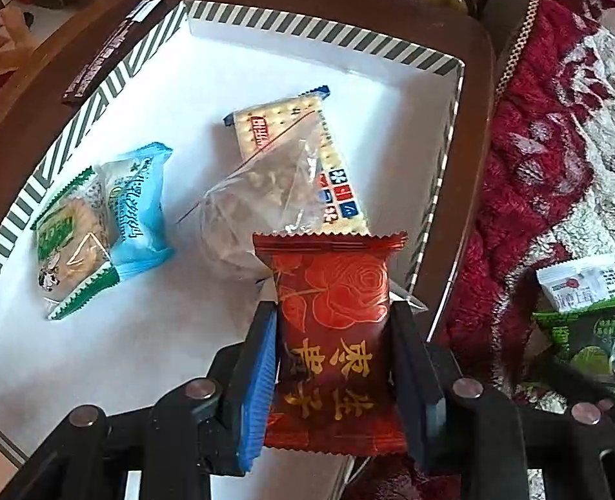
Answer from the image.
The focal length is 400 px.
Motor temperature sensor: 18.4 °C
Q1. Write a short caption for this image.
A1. Gripper at a red snack packet

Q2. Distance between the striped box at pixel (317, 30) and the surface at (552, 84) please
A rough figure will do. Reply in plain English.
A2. ~24 cm

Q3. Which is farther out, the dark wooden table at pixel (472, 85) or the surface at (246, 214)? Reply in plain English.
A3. I'd go with the dark wooden table at pixel (472, 85).

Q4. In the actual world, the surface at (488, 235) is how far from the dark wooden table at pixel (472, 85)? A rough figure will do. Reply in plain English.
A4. About 12 cm apart.

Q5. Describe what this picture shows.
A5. A gripper is positioned around a shiny red packet with gold characters above a striped-edge white tray that holds other packaged snacks, with a red and white patterned fabric off to the right.

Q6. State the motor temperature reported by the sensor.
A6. The motor temperature is 18.4 °C.

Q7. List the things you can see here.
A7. There are several wrapped snacks, a clear plastic bag, a white tray with a striped rim, a dark wooden surface, a red and white patterned fabric, and a black and blue gripper.

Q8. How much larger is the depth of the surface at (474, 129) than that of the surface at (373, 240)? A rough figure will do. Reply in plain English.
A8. 14 cm.

